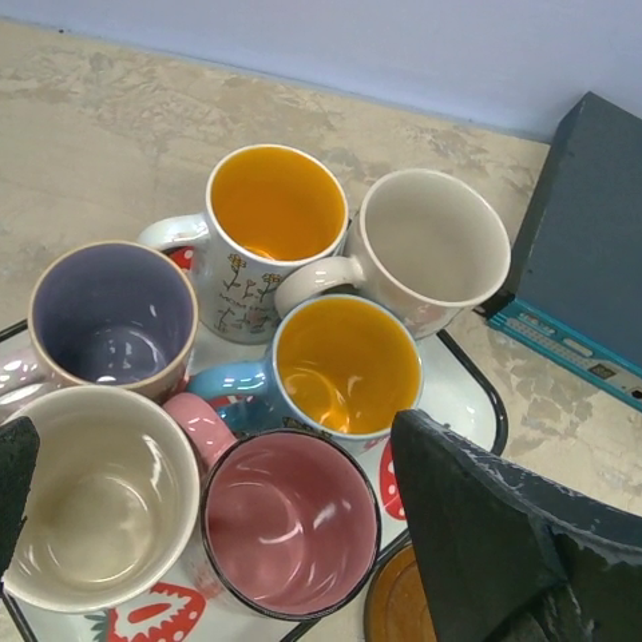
Which way does the purple-lined cup @ (111, 314) slide in the picture if it's pulled away from the pink cup @ (280, 554), left or right?
left
Would the NumPy slice img[:, img.shape[1] // 2:] include the purple-lined cup @ (111, 314)?
no
If you faced the camera, which of your ears, left or right, would be nearer to the white strawberry-print tray @ (170, 615)?
right
